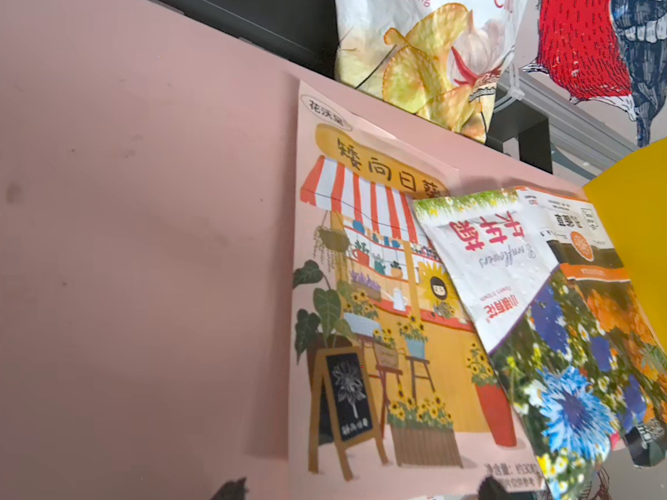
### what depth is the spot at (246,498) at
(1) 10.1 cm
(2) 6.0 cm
(1)

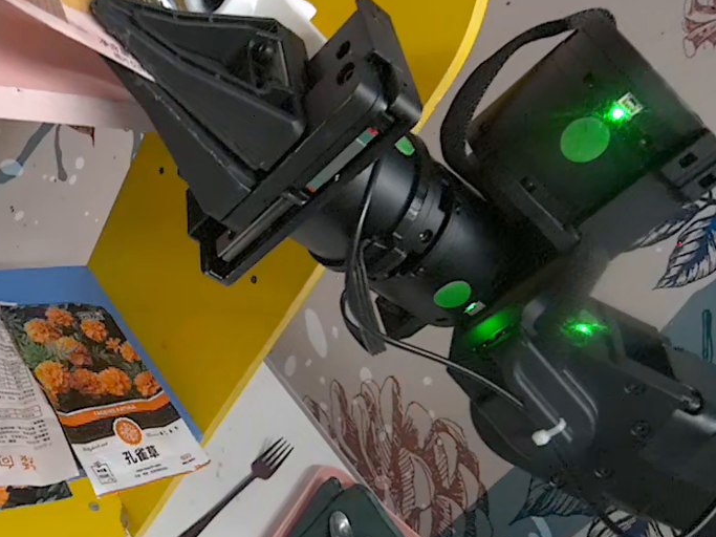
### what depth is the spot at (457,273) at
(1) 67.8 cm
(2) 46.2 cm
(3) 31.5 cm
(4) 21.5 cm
(3)

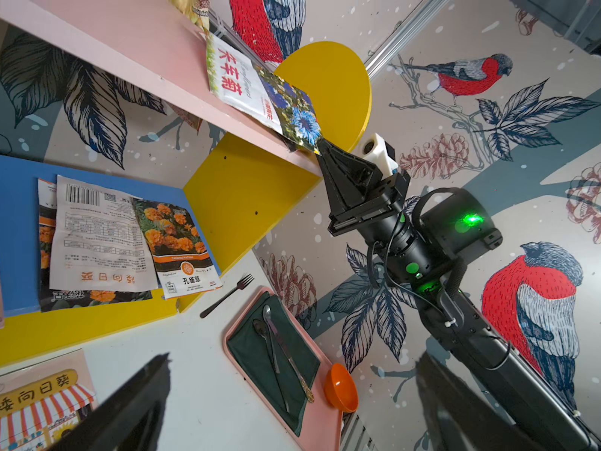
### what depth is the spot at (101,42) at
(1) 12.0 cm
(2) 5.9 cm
(1)

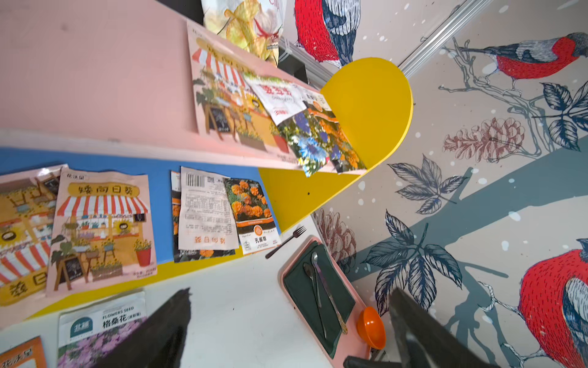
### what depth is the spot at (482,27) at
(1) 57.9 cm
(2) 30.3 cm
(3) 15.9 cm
(1)

